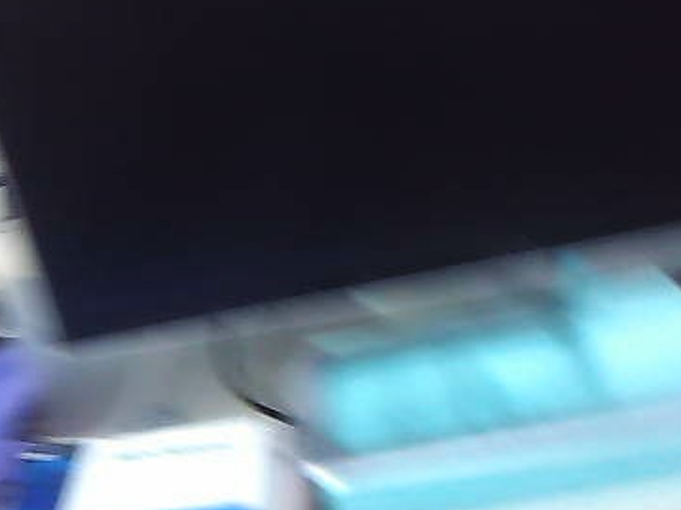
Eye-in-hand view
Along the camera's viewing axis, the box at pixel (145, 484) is 23.9 in out.
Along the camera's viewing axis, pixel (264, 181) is 16.8 in out.
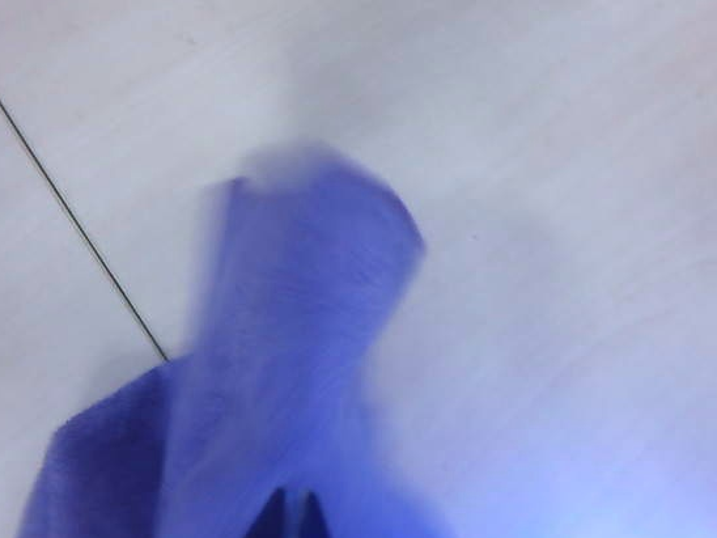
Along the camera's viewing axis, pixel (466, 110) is 12.9 in out.
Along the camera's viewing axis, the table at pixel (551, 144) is 12.8 in out.
